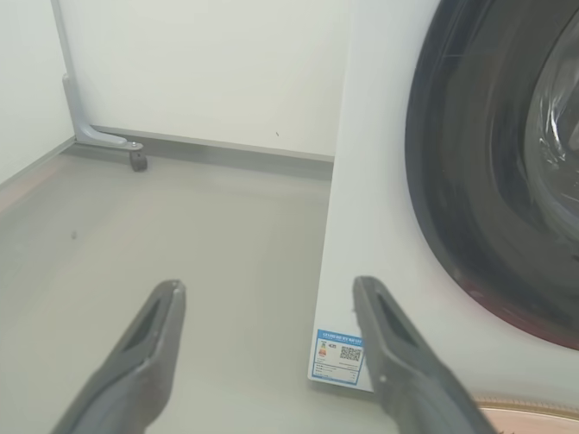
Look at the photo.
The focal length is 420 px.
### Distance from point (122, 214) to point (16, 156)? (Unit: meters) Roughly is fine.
~0.32 m.

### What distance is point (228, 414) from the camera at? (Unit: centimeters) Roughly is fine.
~61 cm.

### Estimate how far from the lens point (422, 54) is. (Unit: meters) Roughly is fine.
~0.34 m.

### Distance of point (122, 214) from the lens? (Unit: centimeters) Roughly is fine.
~105 cm.

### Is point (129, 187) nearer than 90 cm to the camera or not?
No.

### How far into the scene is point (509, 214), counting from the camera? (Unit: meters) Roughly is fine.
~0.39 m.

